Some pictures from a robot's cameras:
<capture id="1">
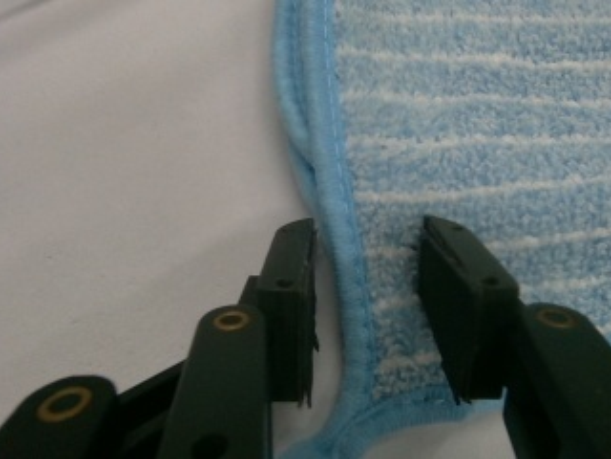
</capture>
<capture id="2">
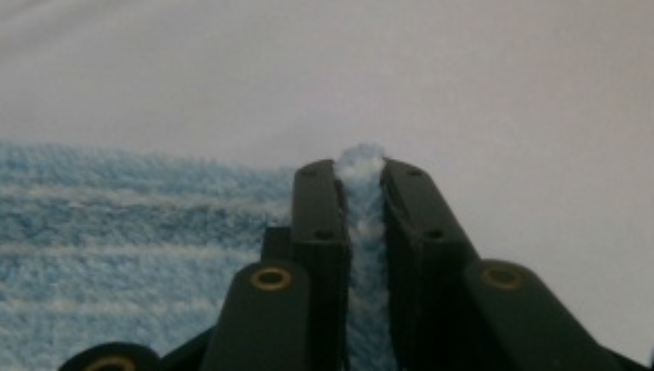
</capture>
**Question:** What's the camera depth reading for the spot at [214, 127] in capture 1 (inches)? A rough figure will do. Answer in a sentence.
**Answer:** Its depth is about 5 inches.

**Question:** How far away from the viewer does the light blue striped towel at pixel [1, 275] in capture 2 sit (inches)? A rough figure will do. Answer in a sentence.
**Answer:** I'd say 4 inches.

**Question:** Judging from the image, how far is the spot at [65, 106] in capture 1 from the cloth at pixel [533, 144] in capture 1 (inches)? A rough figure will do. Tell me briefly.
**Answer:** Looks like 5 inches.

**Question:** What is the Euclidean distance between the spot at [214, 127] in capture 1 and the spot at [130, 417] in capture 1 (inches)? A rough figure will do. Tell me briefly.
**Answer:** Estimated: 4 inches.

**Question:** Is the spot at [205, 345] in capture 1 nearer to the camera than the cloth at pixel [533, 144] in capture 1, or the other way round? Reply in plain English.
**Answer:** The spot at [205, 345] in capture 1, by the look of it.

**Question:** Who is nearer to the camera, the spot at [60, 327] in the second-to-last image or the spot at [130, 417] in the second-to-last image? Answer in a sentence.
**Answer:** The spot at [130, 417] in the second-to-last image sits closer.

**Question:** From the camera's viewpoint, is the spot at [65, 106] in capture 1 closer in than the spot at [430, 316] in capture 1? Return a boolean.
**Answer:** false

